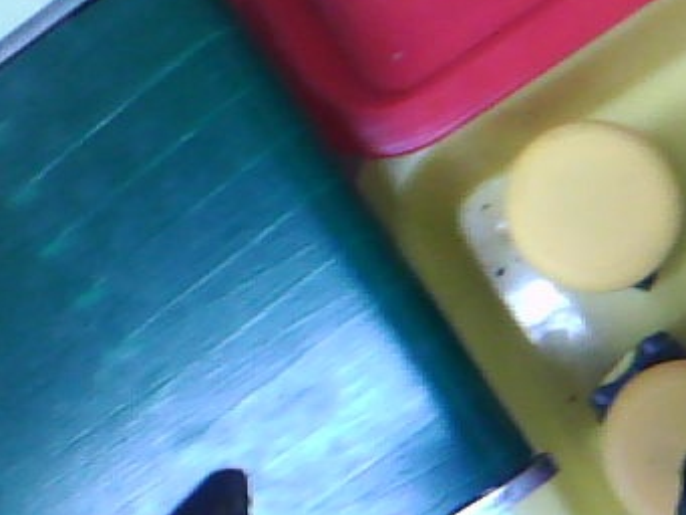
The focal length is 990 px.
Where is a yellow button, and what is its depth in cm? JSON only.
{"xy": [594, 196], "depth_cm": 21.5}
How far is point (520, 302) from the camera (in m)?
0.292
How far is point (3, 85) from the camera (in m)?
0.243
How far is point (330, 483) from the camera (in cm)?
23.0
